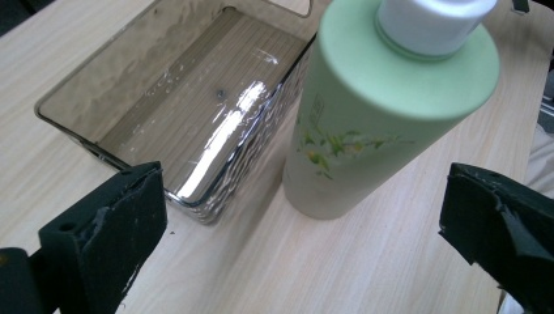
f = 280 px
Which is closer: the bottle at [378, 111], pixel [82, 168]? The bottle at [378, 111]
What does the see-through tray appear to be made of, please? It appears to be made of clear, brown-tinted plastic.
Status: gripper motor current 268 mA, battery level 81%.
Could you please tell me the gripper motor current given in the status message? The gripper motor current is 268 mA.
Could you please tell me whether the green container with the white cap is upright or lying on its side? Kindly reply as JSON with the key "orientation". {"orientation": "upright"}
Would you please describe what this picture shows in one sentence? A pale green bottle with a white cap and a leafy design stands beside a see-through brownish tray on a light wooden-looking table, with black gripper fingers at the edges of the view.
In the actual world, pixel [427, 140] is how far from pixel [212, 69] in cm? Approximately 27.4 centimetres
